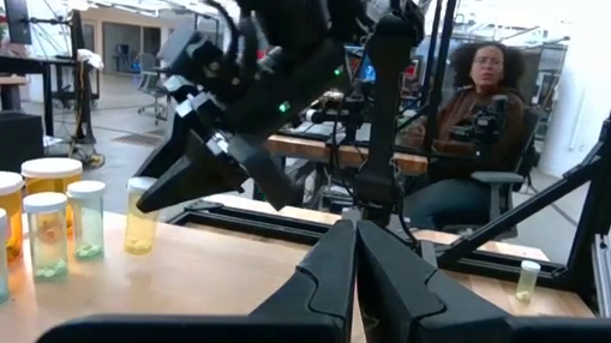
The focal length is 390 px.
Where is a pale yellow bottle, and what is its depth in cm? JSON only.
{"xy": [141, 217], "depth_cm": 30.8}
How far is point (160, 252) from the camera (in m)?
0.350
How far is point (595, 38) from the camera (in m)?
4.306
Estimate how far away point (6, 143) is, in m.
2.727
